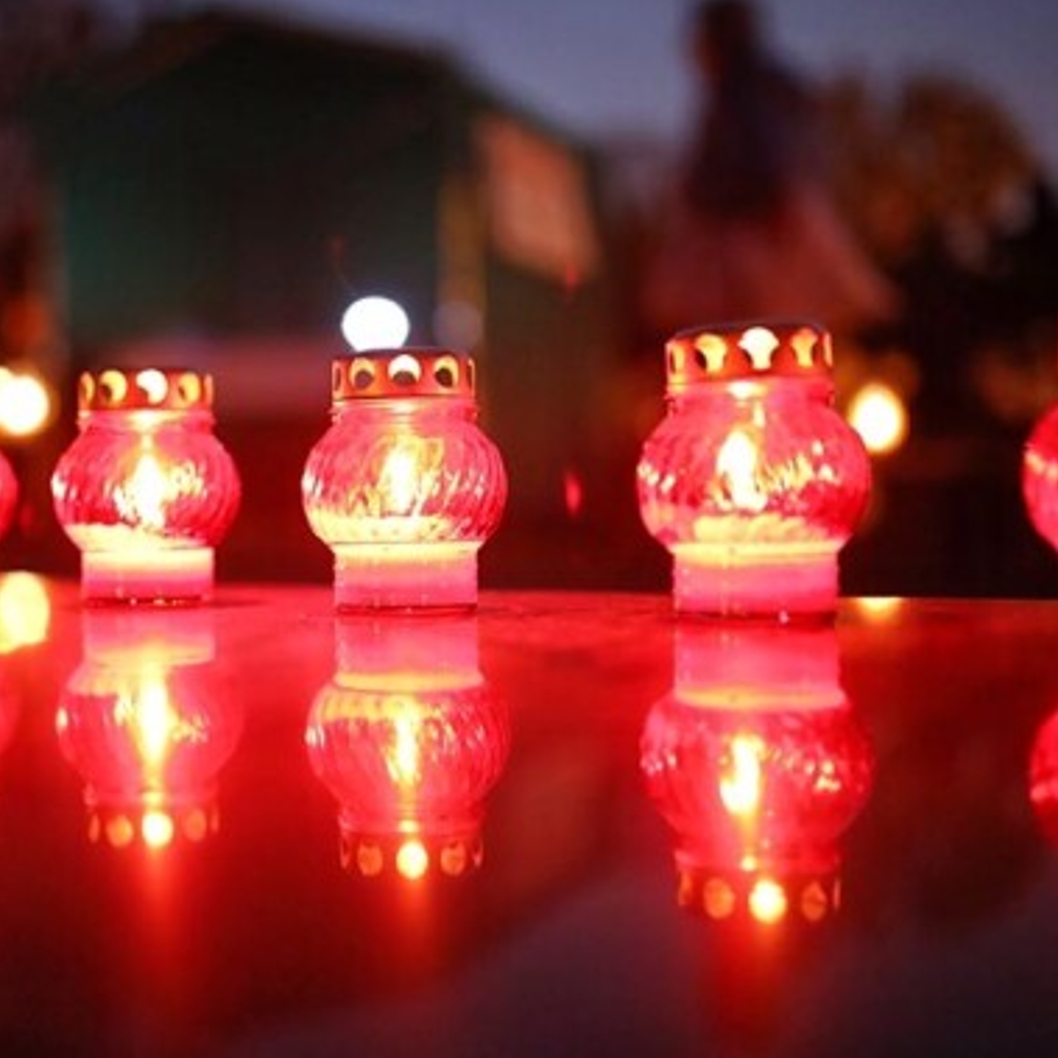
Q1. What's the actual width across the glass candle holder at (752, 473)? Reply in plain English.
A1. The true width of the glass candle holder at (752, 473) is 0.091 meters.

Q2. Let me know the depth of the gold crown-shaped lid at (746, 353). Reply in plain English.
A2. The distance from the camera to the gold crown-shaped lid at (746, 353) is 1.047 meters.

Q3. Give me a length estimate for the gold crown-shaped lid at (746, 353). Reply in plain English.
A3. Lengthwise, the gold crown-shaped lid at (746, 353) comes in at around 0.064 meters.

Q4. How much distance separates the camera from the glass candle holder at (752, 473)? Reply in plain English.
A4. The distance from the camera to the glass candle holder at (752, 473) comes out to 1.059 meters.

